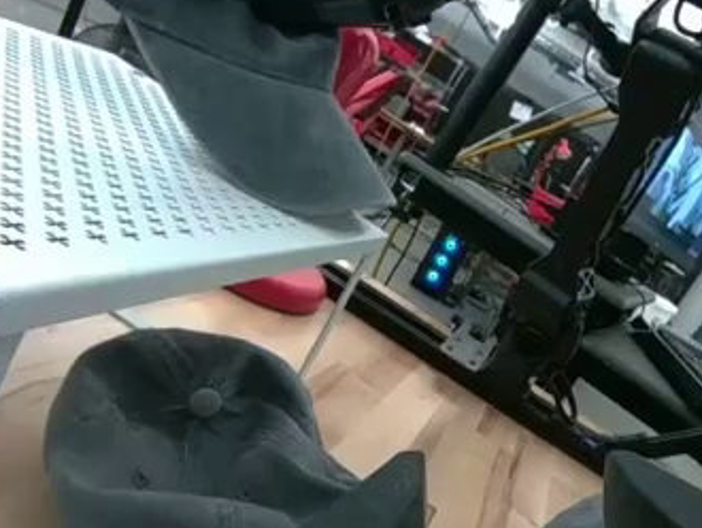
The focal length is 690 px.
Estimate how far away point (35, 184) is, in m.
0.23
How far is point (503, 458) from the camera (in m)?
0.68
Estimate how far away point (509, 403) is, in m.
0.81
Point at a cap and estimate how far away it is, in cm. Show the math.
Location: (243, 75)
Edge pixels: (186, 121), (312, 34)
Size in pixels = √((312 - 186)² + (121 - 34)²) = 153 px
Actual size ≈ 8.3 cm
Depth = focal length × actual size / size in pixels = 690 × 8.3 / 153 = 37.4 cm
